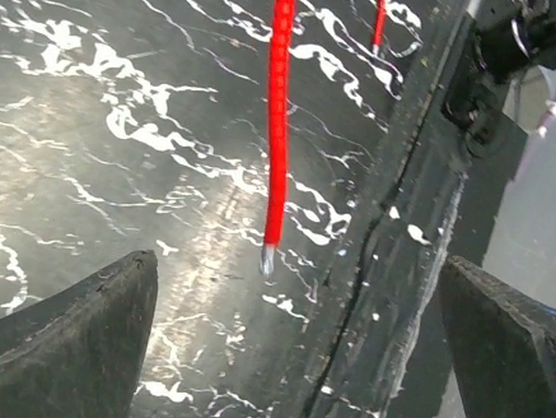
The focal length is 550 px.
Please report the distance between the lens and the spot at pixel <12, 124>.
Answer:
The camera is 15.2 inches from the spot at pixel <12, 124>.
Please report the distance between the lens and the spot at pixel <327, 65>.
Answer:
The camera is 19.8 inches from the spot at pixel <327, 65>.
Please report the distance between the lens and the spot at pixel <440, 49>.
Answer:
The camera is 22.4 inches from the spot at pixel <440, 49>.
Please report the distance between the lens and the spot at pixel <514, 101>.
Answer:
The camera is 23.6 inches from the spot at pixel <514, 101>.
